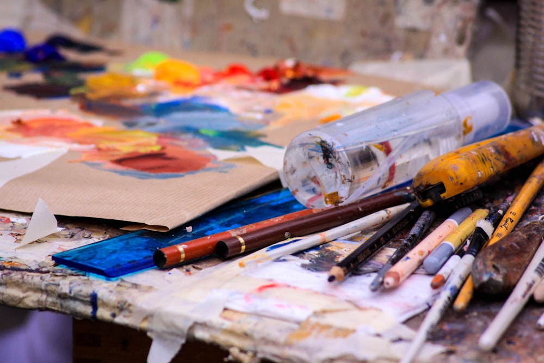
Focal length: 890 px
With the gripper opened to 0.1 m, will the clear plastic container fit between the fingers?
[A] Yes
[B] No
[A] Yes
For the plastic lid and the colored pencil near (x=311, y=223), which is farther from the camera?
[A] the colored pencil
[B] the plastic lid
[B] the plastic lid
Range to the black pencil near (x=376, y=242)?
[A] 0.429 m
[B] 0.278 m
[A] 0.429 m
